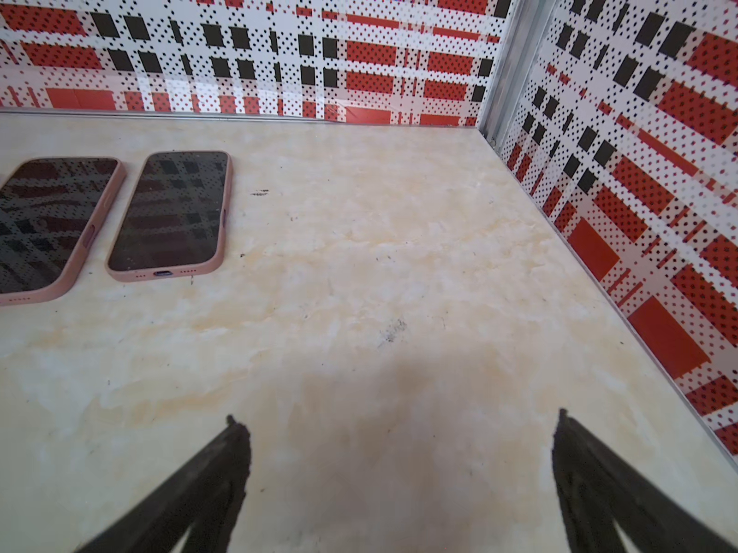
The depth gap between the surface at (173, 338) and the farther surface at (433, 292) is 1.4 inches.
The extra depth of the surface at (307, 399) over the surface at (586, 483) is 4.8 inches.
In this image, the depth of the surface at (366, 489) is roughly 6.6 inches.
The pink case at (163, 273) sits 9.5 inches from the camera.
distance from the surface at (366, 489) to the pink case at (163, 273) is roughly 7.7 inches
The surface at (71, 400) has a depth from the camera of 7.5 inches.
